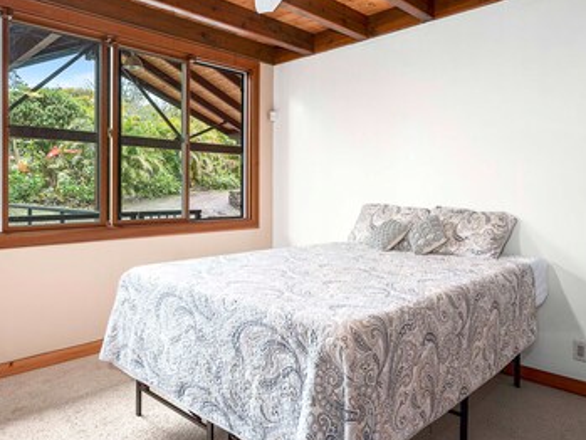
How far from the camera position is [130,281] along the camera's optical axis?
248cm

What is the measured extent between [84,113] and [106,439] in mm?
2300

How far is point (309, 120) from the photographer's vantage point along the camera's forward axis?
4.46 m

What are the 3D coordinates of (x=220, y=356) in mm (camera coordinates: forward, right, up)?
(1936, -288, -547)

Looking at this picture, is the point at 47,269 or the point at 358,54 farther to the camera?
the point at 358,54

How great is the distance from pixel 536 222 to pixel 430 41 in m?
1.57

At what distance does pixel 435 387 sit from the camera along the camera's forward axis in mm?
1923

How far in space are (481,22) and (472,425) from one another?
2.63 metres

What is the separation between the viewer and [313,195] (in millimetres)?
4481

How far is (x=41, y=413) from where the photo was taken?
2662mm

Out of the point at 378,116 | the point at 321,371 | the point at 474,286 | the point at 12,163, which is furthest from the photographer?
the point at 378,116

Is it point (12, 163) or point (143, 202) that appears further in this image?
point (143, 202)

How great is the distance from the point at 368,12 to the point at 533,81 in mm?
1480

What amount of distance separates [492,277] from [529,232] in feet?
2.80

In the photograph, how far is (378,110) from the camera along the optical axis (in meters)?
3.89

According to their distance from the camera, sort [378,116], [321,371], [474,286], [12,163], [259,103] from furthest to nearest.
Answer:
[259,103]
[378,116]
[12,163]
[474,286]
[321,371]

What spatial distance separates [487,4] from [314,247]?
210cm

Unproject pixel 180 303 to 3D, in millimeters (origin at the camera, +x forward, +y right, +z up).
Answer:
(2164, -505, -370)

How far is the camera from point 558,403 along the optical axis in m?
2.77

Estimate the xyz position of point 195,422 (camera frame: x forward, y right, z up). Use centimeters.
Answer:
(245, -49, -102)

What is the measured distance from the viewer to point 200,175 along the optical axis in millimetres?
4399

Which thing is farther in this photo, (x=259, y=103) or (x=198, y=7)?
(x=259, y=103)

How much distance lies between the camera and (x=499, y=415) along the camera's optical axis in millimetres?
2637
